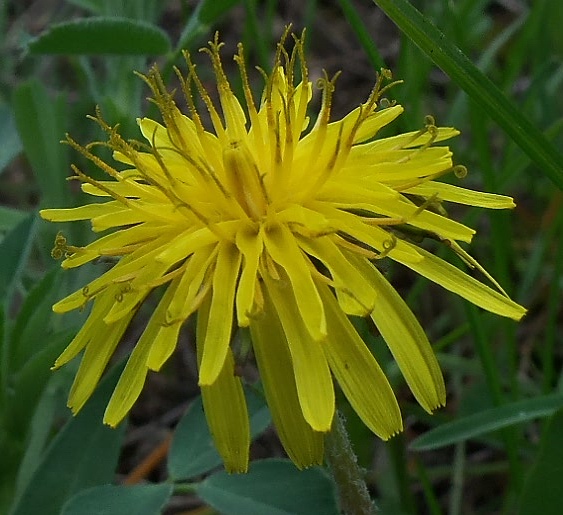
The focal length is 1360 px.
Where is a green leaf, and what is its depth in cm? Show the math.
Position in the image: (101, 38)
Edge pixels: (29, 41), (167, 37)
Size in pixels = sqrt((167 - 29)^2 + (41 - 37)^2) = 138 px
Actual size: about 1.3 cm
Distance = focal length * actual size / size in pixels = 1360 * 1.3 / 138 = 12.8 cm
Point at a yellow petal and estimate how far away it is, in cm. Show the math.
Position in the image: (224, 403)
Edge pixels: (202, 305), (240, 471)
Size in pixels = sqrt((240 - 202)^2 + (471 - 305)^2) = 170 px
Actual size: about 1.2 cm
Distance = focal length * actual size / size in pixels = 1360 * 1.2 / 170 = 9.6 cm
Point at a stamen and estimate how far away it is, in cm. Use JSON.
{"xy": [206, 99], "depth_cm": 10.9}
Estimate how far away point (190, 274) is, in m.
0.10
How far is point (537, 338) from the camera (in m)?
0.16
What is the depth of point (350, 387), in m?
0.10
